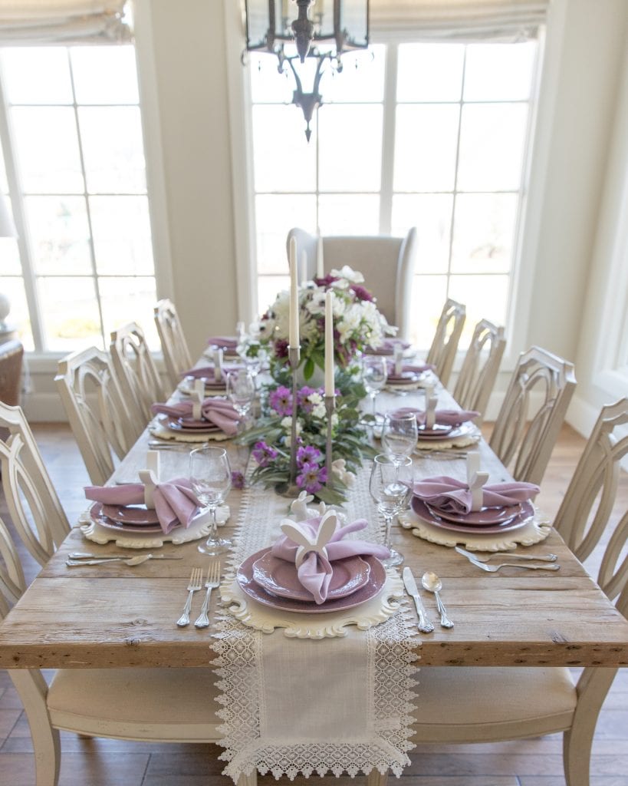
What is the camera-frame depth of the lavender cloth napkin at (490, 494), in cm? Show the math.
Edge pixels: (413, 490), (534, 499)
Physical size across the line of sight ≈ 25.4 cm
Size in pixels = √((534 - 413)² + (499 - 490)²) = 121 px
Focal length ≈ 570 px
Distance = focal length · physical size / size in pixels = 570 · 25.4 / 121 = 119.7 cm
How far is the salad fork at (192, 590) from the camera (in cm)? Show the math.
Edge pixels: (200, 567), (182, 627)
Physical size across the line of sight ≈ 10.6 cm
Size in pixels = √((200 - 182)² + (627 - 567)²) = 63 px
Distance = focal length · physical size / size in pixels = 570 · 10.6 / 63 = 95.9 cm
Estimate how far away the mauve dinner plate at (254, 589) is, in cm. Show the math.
Edge pixels: (236, 575), (383, 587)
Physical size across the line of sight ≈ 23.7 cm
Size in pixels = √((383 - 236)² + (587 - 575)²) = 147 px
Distance = focal length · physical size / size in pixels = 570 · 23.7 / 147 = 91.9 cm
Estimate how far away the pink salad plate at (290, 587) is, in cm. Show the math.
Edge pixels: (252, 574), (368, 581)
Physical size across the line of sight ≈ 19.3 cm
Size in pixels = √((368 - 252)² + (581 - 574)²) = 116 px
Distance = focal length · physical size / size in pixels = 570 · 19.3 / 116 = 94.8 cm
